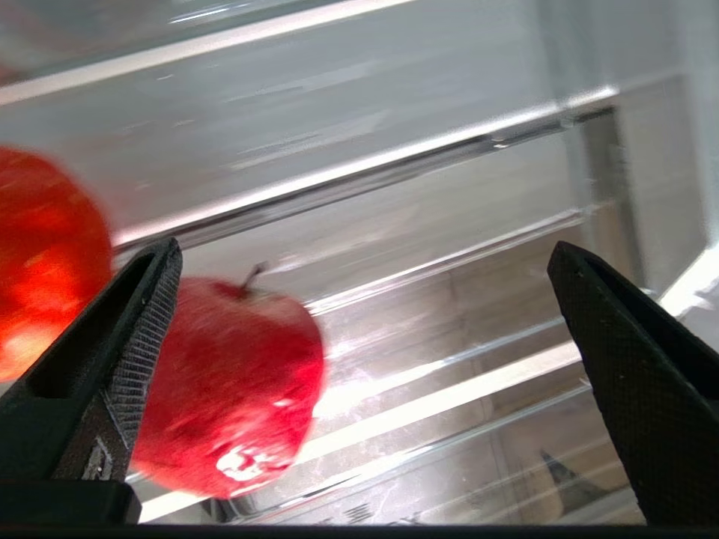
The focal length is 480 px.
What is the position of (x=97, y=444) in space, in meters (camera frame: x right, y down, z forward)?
(-0.040, 0.026, 0.070)

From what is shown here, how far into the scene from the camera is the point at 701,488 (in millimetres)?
73

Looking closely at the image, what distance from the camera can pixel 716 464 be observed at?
0.071 meters

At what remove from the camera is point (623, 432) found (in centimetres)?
9.2

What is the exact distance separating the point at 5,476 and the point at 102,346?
2.7cm

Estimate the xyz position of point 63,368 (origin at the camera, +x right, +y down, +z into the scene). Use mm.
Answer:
(-49, 16, 76)

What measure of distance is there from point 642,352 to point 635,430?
0.014 metres

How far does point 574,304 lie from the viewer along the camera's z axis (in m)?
0.111

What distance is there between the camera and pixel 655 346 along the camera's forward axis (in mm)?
85

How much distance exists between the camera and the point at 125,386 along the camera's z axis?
8.1cm

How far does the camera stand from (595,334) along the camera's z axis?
0.334ft

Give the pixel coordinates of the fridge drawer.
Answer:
(446, 404)

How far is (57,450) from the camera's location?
0.060m
